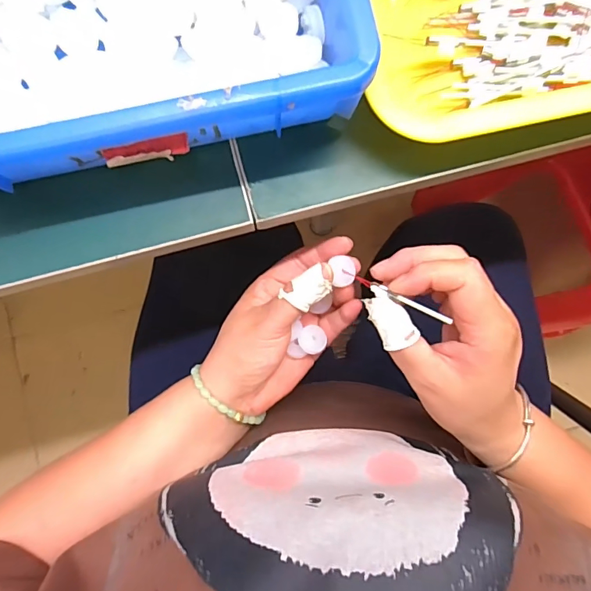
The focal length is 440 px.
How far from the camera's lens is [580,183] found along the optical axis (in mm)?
592

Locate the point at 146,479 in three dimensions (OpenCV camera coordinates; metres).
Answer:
(-0.100, 0.124, 0.297)

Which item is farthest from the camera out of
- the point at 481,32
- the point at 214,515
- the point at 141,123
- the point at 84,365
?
the point at 84,365

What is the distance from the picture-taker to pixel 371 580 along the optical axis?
0.673ft

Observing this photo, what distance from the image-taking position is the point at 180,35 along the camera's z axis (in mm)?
243

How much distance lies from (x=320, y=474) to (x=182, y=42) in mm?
261

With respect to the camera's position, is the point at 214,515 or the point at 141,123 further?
the point at 214,515

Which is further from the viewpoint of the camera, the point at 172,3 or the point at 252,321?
the point at 252,321

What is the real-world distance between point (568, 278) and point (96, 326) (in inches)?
38.96

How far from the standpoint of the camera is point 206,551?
0.679 ft

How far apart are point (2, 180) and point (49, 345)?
0.80 meters

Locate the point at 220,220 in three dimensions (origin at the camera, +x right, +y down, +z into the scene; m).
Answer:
(-0.045, -0.045, 0.261)

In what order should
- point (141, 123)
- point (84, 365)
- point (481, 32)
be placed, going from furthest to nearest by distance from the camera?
1. point (84, 365)
2. point (481, 32)
3. point (141, 123)

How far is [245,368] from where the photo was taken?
0.29m

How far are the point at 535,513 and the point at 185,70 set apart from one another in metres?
0.31

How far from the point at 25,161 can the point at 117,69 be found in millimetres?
80

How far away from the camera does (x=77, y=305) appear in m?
0.92

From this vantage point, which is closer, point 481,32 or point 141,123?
point 141,123

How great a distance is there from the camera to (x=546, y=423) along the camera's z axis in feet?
0.96

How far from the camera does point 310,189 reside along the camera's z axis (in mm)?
263

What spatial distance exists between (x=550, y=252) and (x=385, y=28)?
0.83 meters

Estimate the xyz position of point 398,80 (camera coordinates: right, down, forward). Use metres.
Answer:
(0.063, -0.131, 0.269)

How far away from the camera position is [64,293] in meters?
0.91
